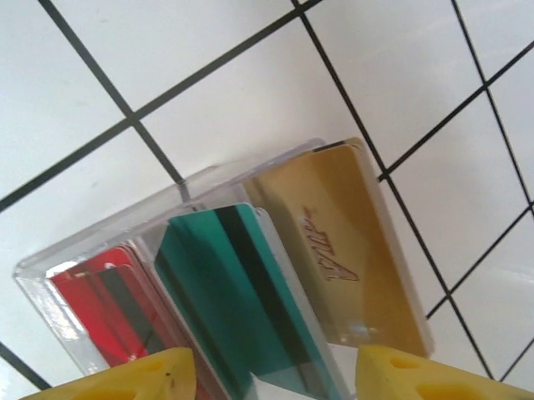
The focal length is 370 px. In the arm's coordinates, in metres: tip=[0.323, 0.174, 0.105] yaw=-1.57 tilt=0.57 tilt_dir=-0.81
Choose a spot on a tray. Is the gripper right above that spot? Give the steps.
Tray: pixel (38, 283)
Where the gripper would land: (223, 317)
Error right in the image: about -0.063 m
Error up in the image: about 0.010 m
Image right, in the arm's axes = (cos(yaw), sin(yaw)) = (cos(-1.57), sin(-1.57)) = (0.001, -1.000)
Image up, in the arm's axes = (-sin(yaw), cos(yaw)) = (1.000, 0.001)
Move = error right * image right + error up * image up = -0.063 * (0.001, -1.000) + 0.010 * (1.000, 0.001) = (0.010, 0.063) m
Goal = tip + move = (0.323, 0.174) + (0.010, 0.063) = (0.333, 0.237) m
Length of the move = sqrt(0.010^2 + 0.063^2) = 0.064 m
Lined up (within 0.02 m)? 0.064 >= 0.02, so no
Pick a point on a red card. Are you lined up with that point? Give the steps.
Red card: pixel (109, 300)
Where the gripper would land: (223, 317)
Error right in the image: about -0.037 m
Error up in the image: about 0.009 m
Image right, in the arm's axes = (cos(yaw), sin(yaw)) = (cos(-1.57), sin(-1.57)) = (0.001, -1.000)
Image up, in the arm's axes = (-sin(yaw), cos(yaw)) = (1.000, 0.001)
Move = error right * image right + error up * image up = -0.037 * (0.001, -1.000) + 0.009 * (1.000, 0.001) = (0.009, 0.037) m
Goal = tip + move = (0.323, 0.174) + (0.009, 0.037) = (0.332, 0.211) m
Length of the move = sqrt(0.009^2 + 0.037^2) = 0.038 m
Lined up (within 0.02 m)? 0.038 >= 0.02, so no
